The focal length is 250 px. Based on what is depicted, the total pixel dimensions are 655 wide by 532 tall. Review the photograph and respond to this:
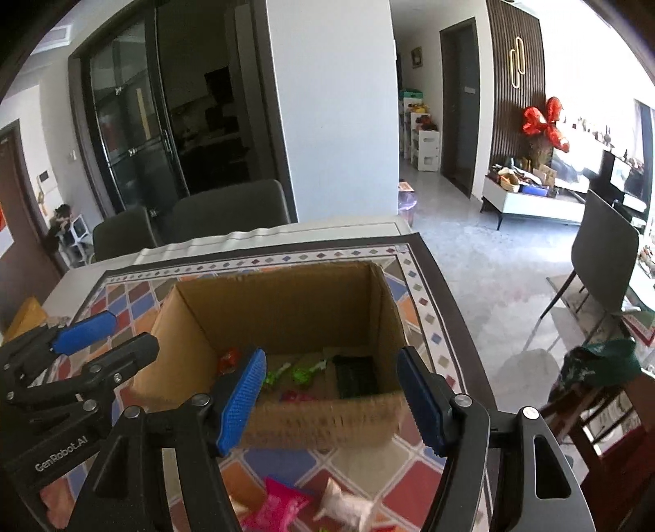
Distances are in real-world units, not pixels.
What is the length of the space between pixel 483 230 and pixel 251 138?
1.983m

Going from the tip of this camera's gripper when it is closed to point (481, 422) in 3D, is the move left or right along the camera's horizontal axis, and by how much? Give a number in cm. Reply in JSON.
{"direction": "right", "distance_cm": 4.5}

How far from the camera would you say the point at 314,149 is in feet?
3.881

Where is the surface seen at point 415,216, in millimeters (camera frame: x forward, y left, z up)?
(2141, -765, 592)

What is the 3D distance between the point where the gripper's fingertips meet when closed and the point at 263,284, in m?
0.154

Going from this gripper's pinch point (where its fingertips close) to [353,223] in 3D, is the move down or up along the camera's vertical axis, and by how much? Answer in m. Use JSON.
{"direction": "up", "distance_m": 0.183}

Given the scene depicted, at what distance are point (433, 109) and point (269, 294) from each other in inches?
146.51

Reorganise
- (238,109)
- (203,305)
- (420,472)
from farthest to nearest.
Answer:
(238,109)
(203,305)
(420,472)

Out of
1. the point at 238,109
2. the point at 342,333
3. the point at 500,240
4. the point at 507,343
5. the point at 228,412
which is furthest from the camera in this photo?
the point at 500,240

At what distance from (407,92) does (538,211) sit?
8.526ft

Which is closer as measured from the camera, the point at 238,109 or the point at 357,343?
the point at 357,343

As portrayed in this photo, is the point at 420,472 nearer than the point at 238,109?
Yes

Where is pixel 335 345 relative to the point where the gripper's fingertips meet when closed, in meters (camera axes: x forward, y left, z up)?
(0.203, -0.005, -0.048)

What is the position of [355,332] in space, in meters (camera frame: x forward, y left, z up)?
(0.318, -0.031, -0.064)

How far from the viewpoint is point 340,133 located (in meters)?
1.130

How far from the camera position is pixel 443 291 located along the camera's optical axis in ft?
1.343

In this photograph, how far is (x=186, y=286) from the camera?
0.257m

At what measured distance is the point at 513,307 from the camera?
1.265 meters

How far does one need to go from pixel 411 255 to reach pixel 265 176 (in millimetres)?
1273

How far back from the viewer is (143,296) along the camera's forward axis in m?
0.485

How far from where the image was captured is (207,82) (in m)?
2.244

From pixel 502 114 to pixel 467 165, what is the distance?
0.925m

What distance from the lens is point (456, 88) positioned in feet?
7.067

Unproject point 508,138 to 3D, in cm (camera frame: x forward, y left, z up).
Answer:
(162.1, -164.2, 133.5)

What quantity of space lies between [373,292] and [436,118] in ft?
11.836

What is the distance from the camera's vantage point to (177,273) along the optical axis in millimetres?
536

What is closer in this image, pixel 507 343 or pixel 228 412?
pixel 228 412
